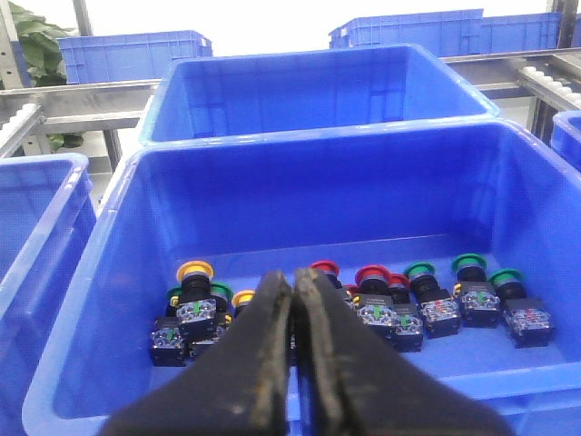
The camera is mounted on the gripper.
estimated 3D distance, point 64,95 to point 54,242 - 85 cm
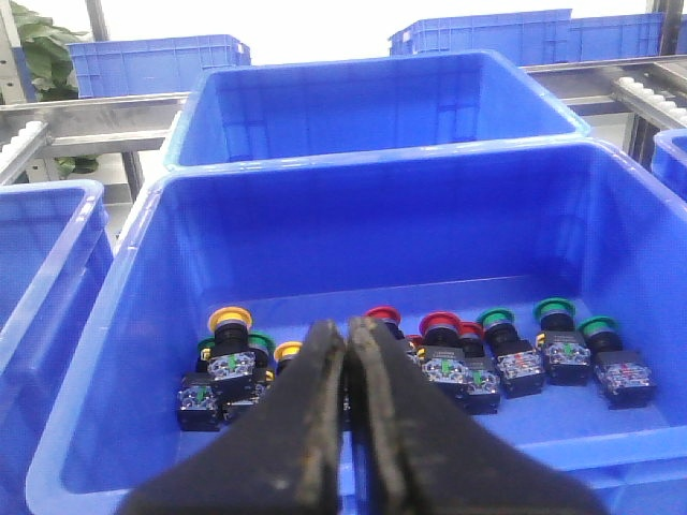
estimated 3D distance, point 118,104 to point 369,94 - 59 cm
